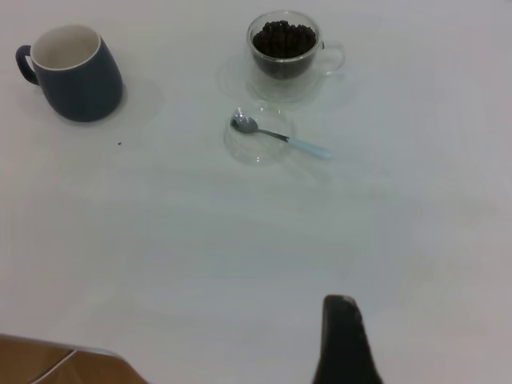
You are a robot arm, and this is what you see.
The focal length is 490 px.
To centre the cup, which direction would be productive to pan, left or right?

left

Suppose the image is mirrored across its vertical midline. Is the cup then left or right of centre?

right

